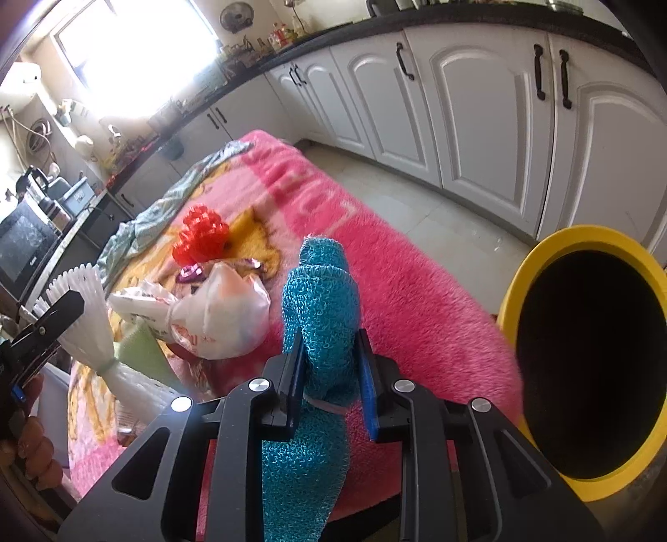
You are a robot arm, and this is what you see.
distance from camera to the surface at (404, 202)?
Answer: 1.036 m.
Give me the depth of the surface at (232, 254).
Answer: 0.288 m.
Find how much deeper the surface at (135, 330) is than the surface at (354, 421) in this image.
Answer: 0.030 m.
